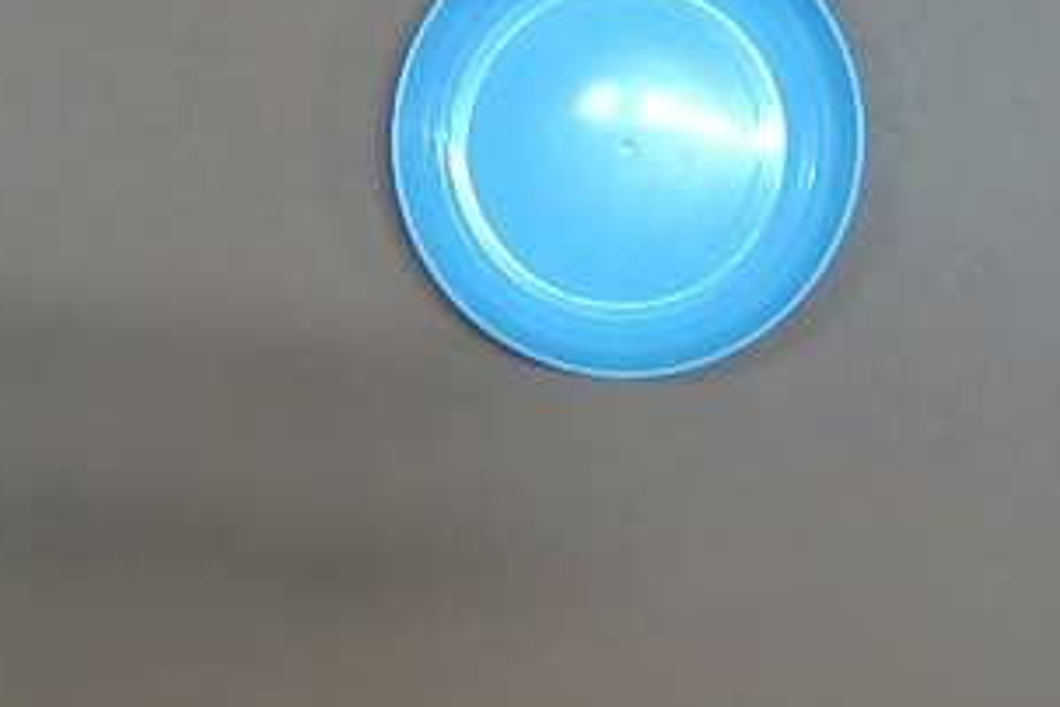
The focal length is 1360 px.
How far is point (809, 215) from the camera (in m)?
0.578
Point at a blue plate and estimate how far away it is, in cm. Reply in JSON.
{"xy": [631, 96], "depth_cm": 58.1}
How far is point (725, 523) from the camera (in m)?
0.613
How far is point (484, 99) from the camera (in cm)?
58.4
